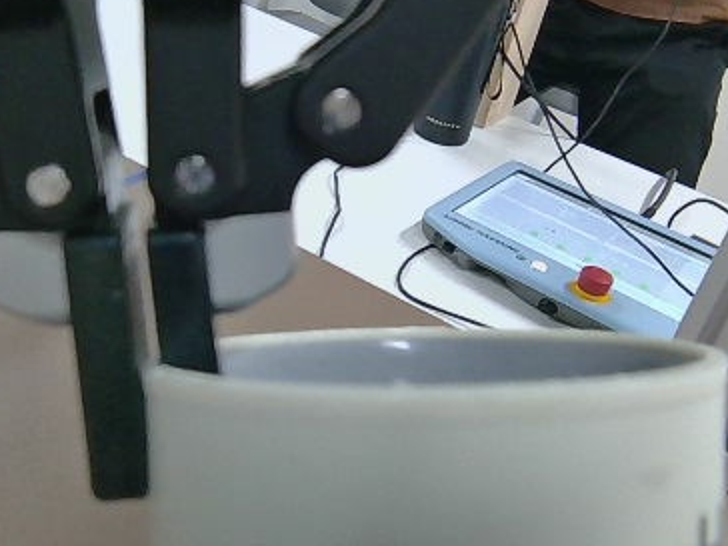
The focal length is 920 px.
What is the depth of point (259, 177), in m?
0.115
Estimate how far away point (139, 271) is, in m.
0.121
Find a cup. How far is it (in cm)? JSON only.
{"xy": [435, 539], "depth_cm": 9.1}
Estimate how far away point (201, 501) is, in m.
0.102
